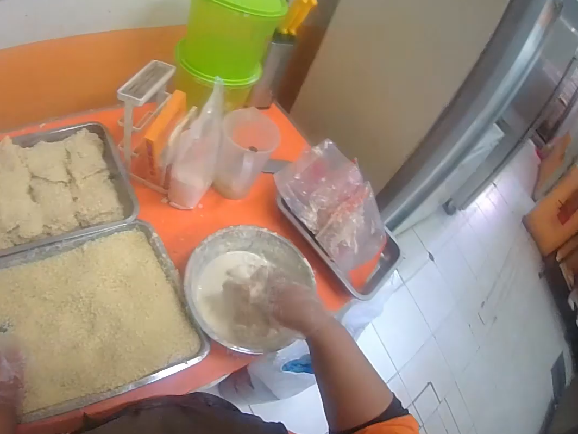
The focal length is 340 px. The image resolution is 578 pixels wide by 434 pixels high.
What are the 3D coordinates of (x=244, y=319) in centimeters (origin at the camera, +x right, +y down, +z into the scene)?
(-6.5, 16.9, 53.1)

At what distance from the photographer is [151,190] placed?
651 mm

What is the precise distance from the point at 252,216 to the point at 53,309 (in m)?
0.433

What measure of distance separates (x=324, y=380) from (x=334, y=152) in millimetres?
445

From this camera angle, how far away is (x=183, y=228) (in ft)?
2.113

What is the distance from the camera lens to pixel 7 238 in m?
0.419

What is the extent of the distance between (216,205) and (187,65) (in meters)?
0.307

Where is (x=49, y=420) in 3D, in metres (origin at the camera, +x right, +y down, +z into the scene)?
(-0.298, 0.311, 0.320)

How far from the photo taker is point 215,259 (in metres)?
0.601

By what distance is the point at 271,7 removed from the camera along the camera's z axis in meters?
0.580

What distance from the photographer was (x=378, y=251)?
75.3 centimetres

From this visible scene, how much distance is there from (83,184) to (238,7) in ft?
1.482

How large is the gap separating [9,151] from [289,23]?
2.403 feet

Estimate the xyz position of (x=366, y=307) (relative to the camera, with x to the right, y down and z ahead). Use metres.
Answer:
(0.230, 0.251, 0.908)

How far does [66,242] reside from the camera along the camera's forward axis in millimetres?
478

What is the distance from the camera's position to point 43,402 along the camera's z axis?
1.127 feet

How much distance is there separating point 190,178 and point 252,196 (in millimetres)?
158

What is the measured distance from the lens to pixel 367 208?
69.1 cm
